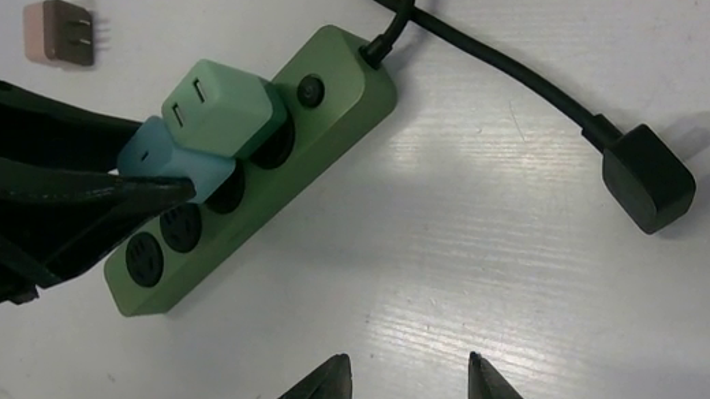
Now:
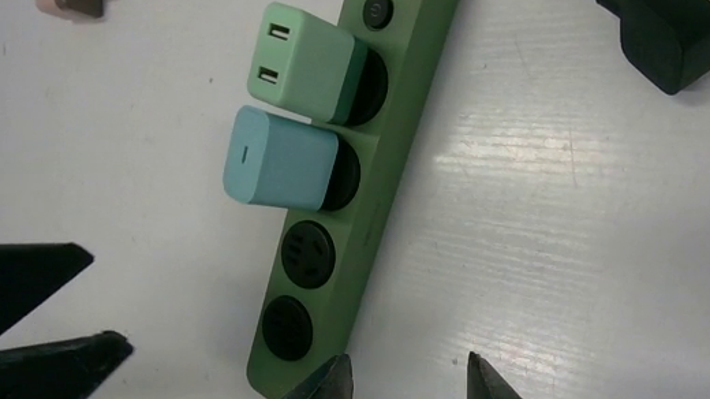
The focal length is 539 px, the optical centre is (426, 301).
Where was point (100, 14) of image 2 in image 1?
[90, 62]
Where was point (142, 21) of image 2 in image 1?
[133, 71]
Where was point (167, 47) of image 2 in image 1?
[159, 98]
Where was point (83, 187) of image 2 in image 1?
hidden
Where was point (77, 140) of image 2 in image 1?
hidden
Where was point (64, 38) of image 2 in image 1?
[54, 85]
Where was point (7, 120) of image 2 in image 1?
out of view
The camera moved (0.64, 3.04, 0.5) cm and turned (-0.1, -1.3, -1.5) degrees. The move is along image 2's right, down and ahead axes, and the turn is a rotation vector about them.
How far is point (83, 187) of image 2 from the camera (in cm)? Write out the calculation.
In image 1: hidden, so can't triangulate
Depth by eye: about 43.8 cm
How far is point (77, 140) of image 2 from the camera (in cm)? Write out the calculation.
In image 1: hidden, so can't triangulate
Depth by eye: about 43.6 cm
